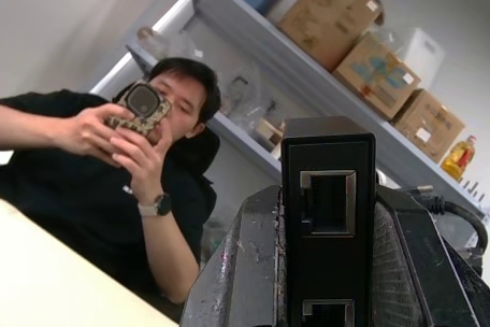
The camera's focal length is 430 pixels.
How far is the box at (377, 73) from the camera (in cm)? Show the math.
Physical span ≈ 25.9 cm
Edges: (350, 51), (407, 99)
Span in the image = √((407 − 350)² + (99 − 51)²) = 75 px
Distance = focal length × physical span / span in the image = 430 × 25.9 / 75 = 148.5 cm
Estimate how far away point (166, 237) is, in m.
0.835
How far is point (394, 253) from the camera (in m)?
0.073
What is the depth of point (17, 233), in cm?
55.8
